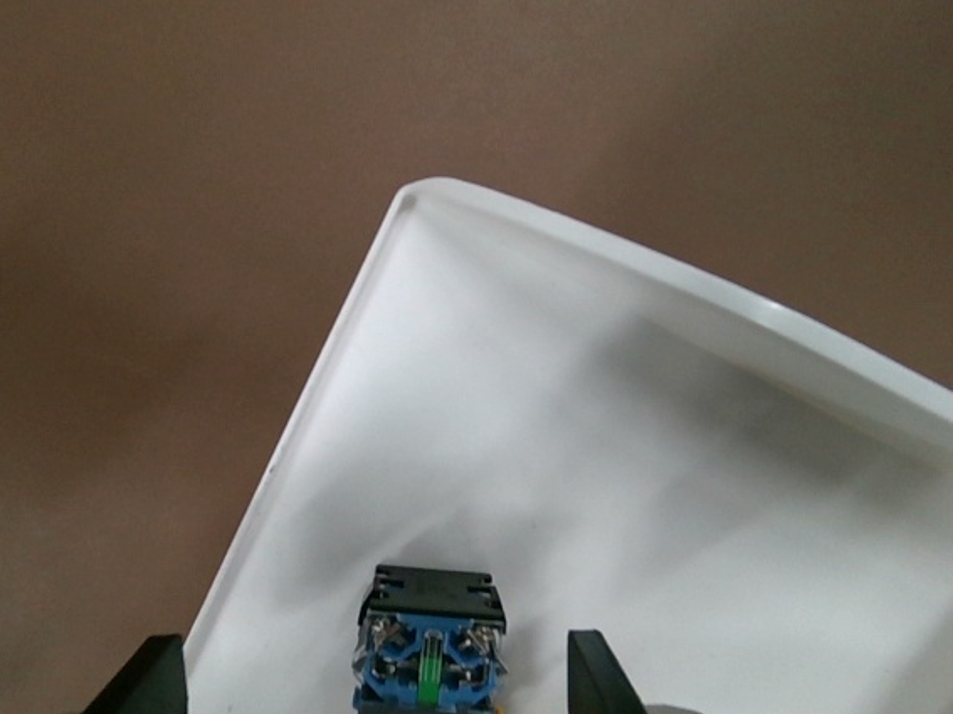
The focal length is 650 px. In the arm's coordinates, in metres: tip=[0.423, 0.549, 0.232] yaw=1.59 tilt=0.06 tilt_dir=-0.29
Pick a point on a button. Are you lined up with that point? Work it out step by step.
Button: pixel (432, 682)
Going straight down, the gripper lands at: (376, 642)
Offset right in the image ≈ 0.014 m
Offset up in the image ≈ -0.005 m
Image right, in the arm's axes = (cos(yaw), sin(yaw)) = (cos(1.59), sin(1.59)) = (-0.019, 1.000)
Image up, in the arm's axes = (-sin(yaw), cos(yaw)) = (-1.000, -0.019)
Move = offset right * image right + offset up * image up = 0.014 * (-0.019, 1.000) + (-0.005) * (-1.000, -0.019) = (0.005, 0.014) m
Goal = tip + move = (0.423, 0.549) + (0.005, 0.014) = (0.428, 0.563) m
Length of the move = sqrt(0.005^2 + 0.014^2) = 0.015 m
Lined up (within 0.02 m)? 0.015 < 0.02, so yes
